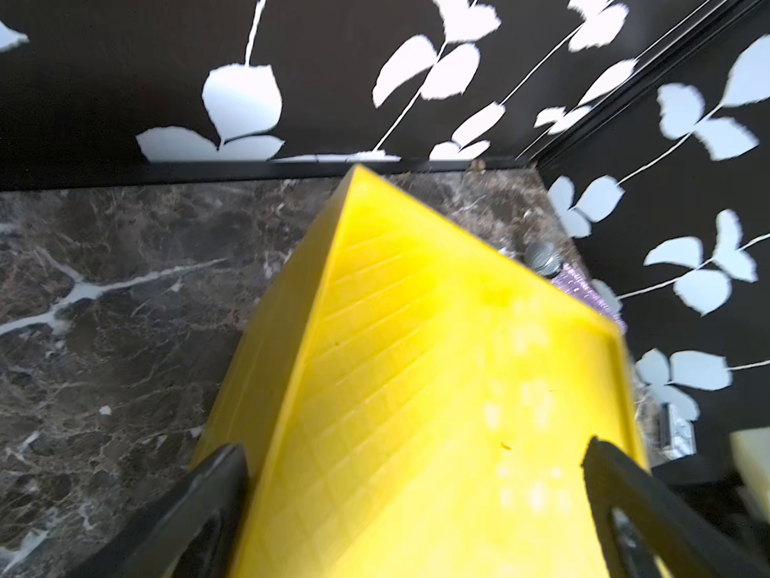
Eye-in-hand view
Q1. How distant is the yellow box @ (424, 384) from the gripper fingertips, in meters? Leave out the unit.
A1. 0.067

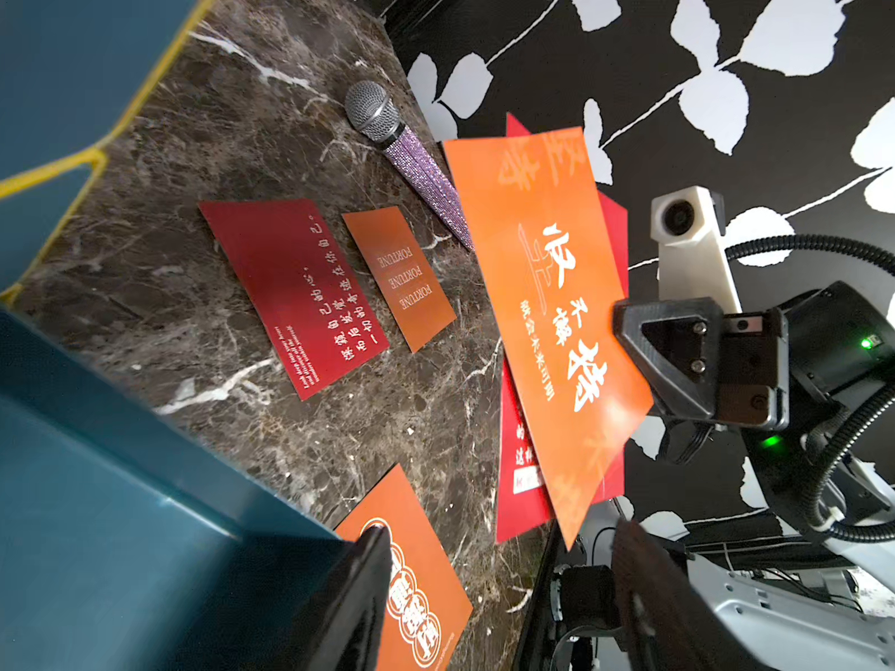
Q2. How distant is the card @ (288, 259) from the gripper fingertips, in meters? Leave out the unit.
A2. 0.274

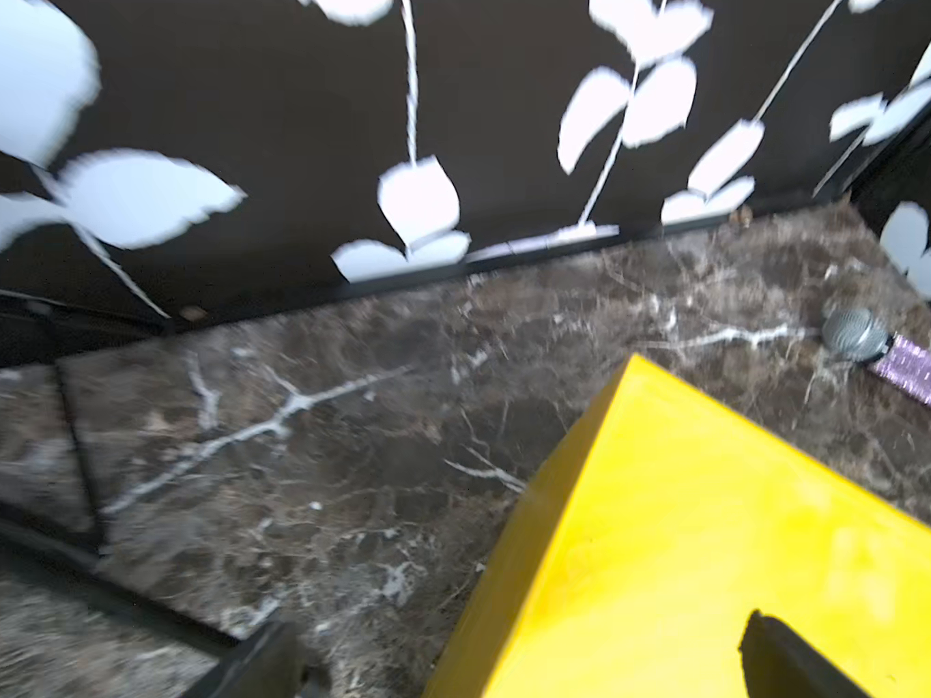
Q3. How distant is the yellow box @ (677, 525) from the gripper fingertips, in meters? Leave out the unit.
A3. 0.095

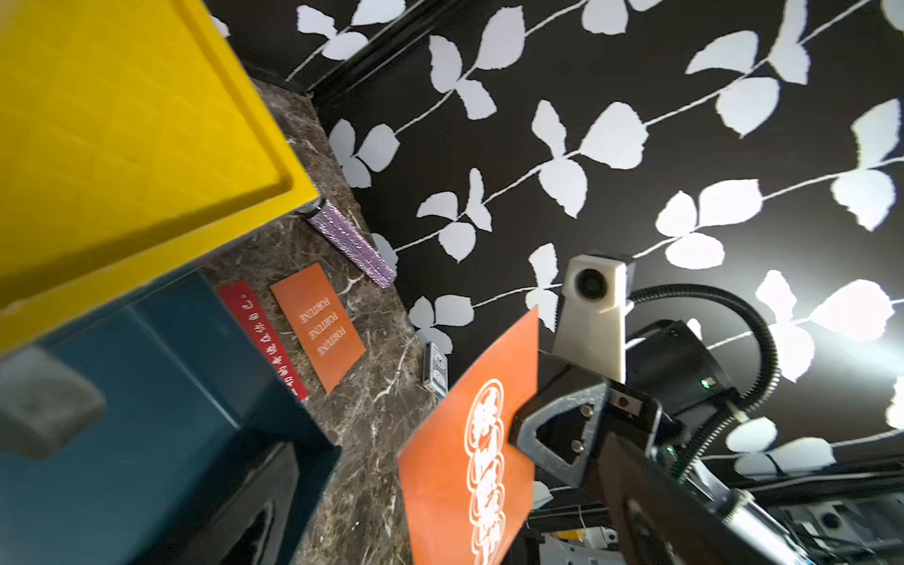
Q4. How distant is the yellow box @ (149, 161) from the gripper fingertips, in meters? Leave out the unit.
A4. 0.112

